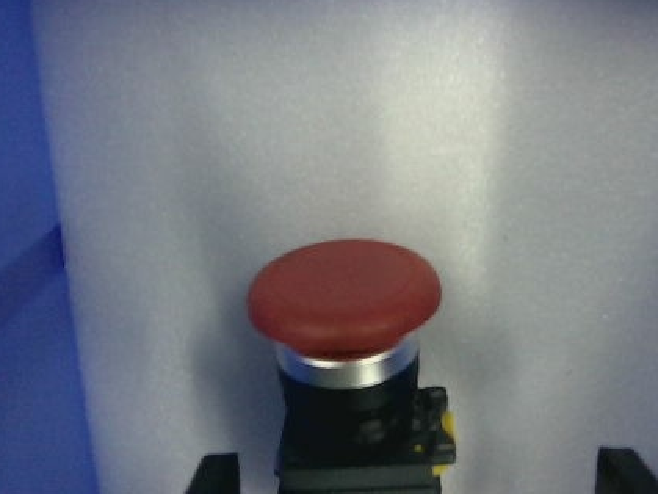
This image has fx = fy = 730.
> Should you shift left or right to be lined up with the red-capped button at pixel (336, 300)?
The answer is left.
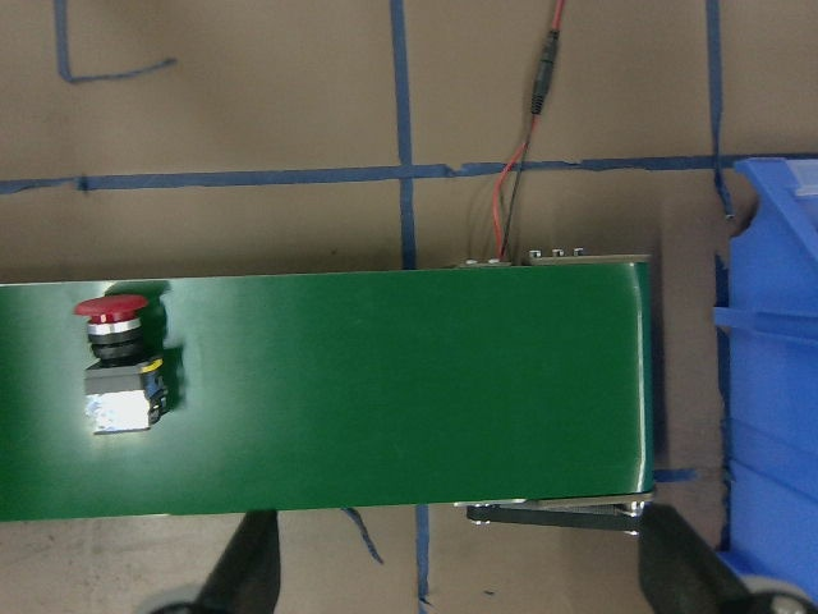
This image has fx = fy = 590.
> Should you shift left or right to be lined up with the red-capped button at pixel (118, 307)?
The answer is left.
